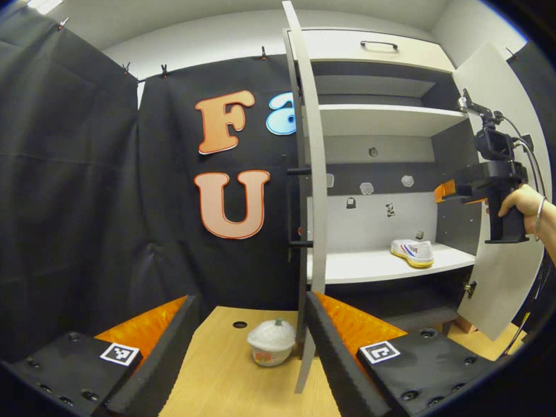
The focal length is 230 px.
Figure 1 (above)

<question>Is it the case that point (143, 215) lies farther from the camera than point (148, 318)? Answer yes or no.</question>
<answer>Yes</answer>
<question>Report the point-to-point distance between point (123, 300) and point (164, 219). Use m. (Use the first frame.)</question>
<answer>Roughly 0.450m</answer>
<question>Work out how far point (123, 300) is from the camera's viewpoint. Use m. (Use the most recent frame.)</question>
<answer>Roughly 0.655m</answer>
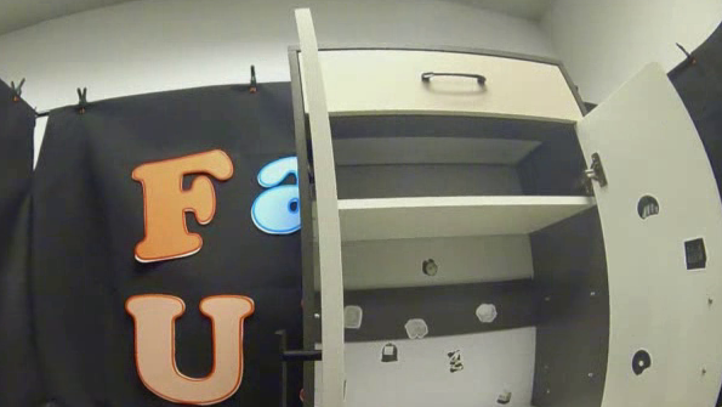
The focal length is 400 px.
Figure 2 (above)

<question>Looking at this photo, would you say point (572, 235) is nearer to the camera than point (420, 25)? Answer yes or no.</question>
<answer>Yes</answer>
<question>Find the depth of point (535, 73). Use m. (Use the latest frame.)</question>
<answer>Roughly 0.581m</answer>
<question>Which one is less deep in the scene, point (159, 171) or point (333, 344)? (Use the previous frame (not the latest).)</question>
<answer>Point (333, 344)</answer>
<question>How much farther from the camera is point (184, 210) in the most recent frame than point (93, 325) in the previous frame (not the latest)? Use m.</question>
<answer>0.384m</answer>
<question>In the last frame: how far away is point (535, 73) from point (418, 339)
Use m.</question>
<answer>Roughly 0.589m</answer>
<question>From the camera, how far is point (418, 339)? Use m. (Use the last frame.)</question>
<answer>Roughly 0.719m</answer>
